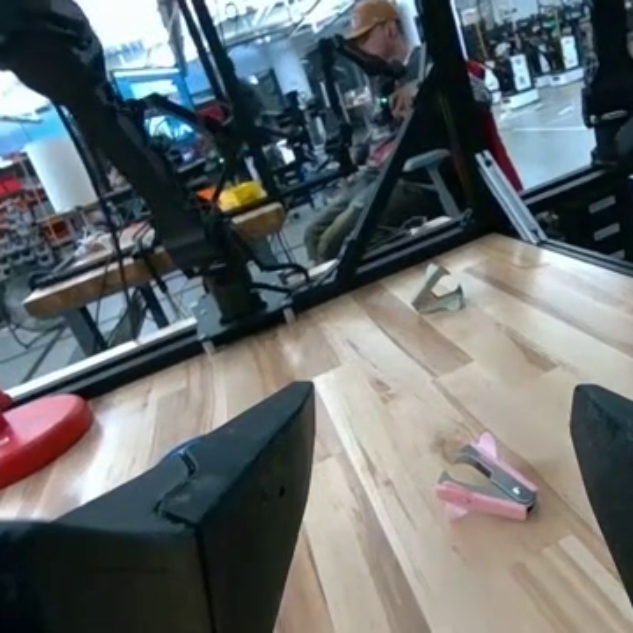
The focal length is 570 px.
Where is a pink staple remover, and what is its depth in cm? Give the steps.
Position in the image: (503, 498)
Edge pixels: (454, 517), (511, 468)
Size in pixels = √((511 − 454)² + (517 − 468)²) = 75 px
Physical size ≈ 4.6 cm
Distance from the camera = focal length × physical size ÷ size in pixels = 570 × 4.6 ÷ 75 = 35.0 cm
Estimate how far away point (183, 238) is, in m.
0.663
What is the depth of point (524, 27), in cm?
396.4
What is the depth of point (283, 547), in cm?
8.6
